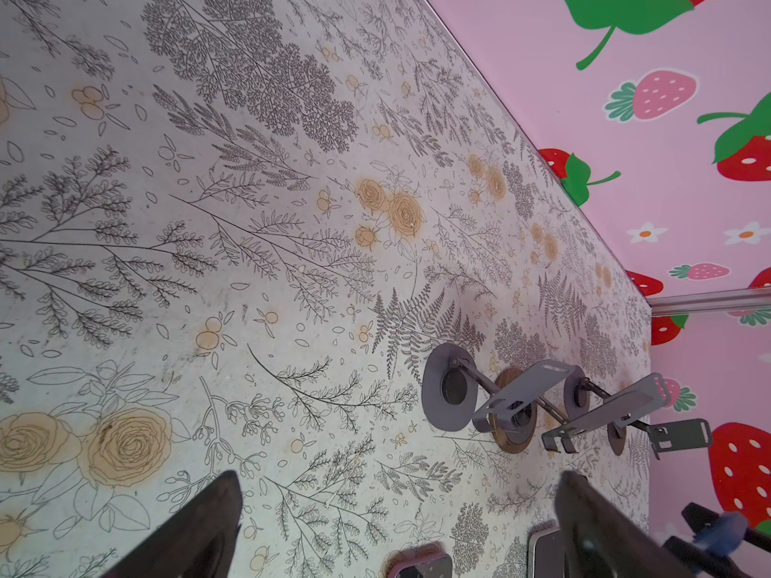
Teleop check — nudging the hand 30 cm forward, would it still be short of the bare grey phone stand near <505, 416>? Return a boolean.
false
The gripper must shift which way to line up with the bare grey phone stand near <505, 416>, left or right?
right
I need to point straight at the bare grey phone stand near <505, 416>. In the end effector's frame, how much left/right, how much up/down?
10.2 cm right, 13.9 cm down
